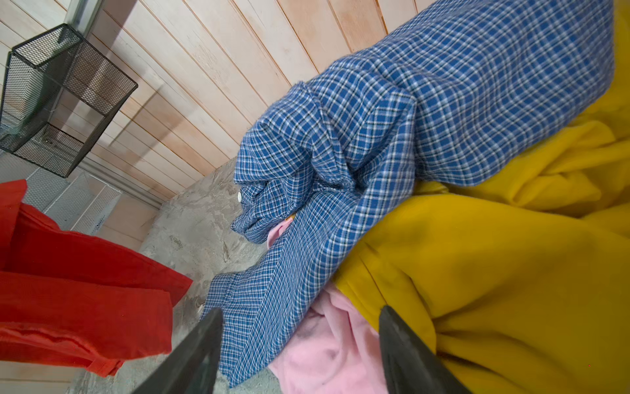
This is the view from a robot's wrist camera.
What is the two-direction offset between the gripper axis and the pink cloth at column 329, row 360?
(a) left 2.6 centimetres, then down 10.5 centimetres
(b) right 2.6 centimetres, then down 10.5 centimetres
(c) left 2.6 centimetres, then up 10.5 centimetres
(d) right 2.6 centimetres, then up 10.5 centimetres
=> b
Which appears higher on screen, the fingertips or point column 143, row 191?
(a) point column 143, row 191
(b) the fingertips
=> a
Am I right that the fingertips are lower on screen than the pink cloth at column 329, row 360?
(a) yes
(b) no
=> b
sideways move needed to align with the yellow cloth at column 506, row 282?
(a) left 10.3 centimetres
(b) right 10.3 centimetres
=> b
